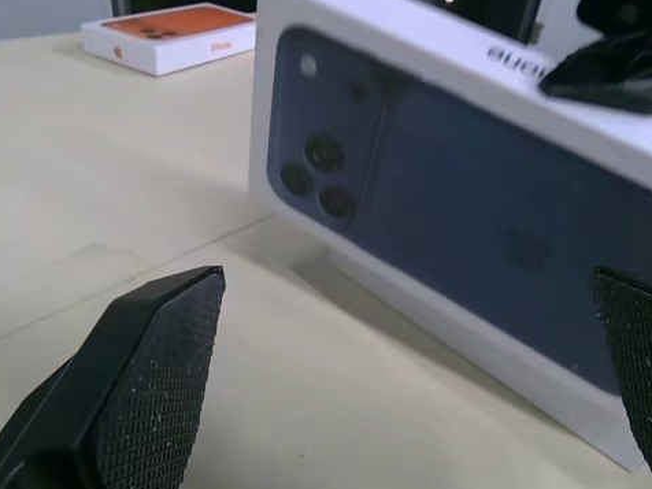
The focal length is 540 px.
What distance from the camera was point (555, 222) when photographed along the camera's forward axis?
165 mm

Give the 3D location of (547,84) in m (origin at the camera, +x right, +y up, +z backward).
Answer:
(0.062, 0.045, -0.147)

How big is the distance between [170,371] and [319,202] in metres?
0.153

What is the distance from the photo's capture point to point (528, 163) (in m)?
0.160

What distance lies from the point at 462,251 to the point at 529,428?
3.40 inches

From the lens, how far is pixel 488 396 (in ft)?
0.763

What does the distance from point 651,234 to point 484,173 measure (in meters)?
0.052

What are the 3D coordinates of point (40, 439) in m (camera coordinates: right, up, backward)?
(-0.030, -0.021, -0.058)

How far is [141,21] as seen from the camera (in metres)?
0.565

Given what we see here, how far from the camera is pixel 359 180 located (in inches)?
8.15

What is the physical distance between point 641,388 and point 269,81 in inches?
6.56

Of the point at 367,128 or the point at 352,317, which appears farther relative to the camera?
the point at 352,317

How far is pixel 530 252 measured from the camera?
0.177m

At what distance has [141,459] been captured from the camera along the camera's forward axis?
0.069m

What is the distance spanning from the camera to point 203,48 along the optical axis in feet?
1.845

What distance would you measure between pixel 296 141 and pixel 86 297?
0.130 metres

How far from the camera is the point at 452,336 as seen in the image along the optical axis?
0.819ft

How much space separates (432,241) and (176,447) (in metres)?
0.139

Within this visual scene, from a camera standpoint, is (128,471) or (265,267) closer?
(128,471)

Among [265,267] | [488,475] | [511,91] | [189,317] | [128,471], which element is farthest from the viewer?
[265,267]

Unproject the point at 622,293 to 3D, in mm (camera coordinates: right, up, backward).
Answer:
(50, -8, -88)

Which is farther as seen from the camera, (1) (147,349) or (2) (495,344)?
(2) (495,344)

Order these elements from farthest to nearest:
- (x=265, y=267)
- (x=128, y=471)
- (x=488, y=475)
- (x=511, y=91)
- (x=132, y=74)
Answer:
(x=132, y=74), (x=265, y=267), (x=488, y=475), (x=511, y=91), (x=128, y=471)
